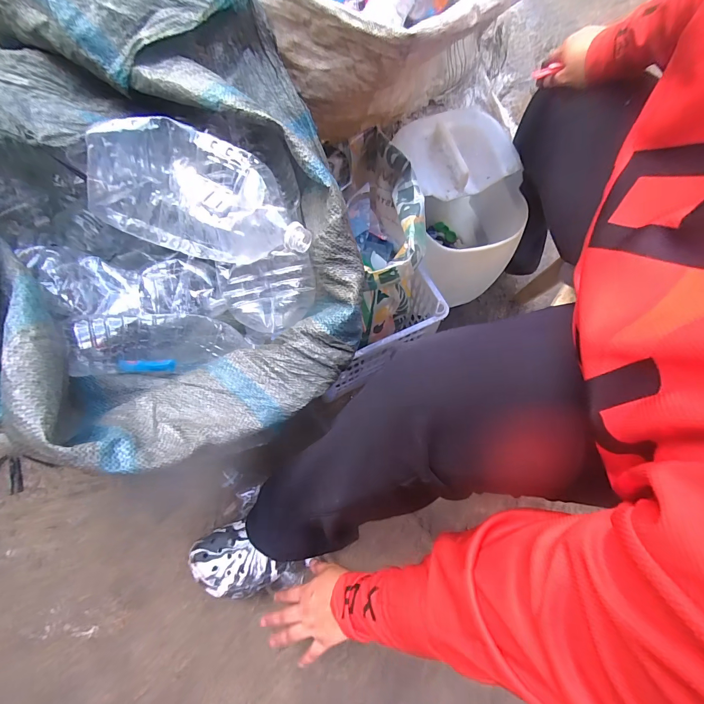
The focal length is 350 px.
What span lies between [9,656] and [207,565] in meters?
0.34

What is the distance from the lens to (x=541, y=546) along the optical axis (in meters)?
0.21

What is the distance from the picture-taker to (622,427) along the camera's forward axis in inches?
7.24

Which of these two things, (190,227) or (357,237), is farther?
(357,237)

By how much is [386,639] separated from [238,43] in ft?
2.36

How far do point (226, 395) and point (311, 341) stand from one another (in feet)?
0.37

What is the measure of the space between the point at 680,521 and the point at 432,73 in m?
0.82

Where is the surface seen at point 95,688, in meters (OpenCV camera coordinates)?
(-0.379, 0.498, 0.522)

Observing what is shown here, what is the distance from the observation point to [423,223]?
561 millimetres

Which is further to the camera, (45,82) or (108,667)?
(108,667)

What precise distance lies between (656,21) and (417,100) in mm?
442

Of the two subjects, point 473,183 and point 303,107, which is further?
point 473,183

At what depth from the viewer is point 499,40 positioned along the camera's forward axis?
83.3 centimetres

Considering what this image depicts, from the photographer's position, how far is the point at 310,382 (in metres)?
0.41

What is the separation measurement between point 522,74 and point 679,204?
142.2 centimetres

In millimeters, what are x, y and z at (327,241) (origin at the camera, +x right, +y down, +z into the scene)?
(-27, -122, 392)

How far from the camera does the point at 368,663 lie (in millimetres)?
545

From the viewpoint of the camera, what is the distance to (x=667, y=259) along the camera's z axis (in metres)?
0.19

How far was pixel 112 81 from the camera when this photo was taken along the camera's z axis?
43.3cm

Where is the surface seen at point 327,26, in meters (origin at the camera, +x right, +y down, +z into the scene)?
(-0.030, -0.400, 0.433)

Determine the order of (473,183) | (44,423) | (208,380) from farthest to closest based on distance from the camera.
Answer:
(473,183), (208,380), (44,423)

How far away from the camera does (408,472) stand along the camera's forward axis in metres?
0.27

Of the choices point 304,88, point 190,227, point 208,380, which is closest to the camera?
point 208,380
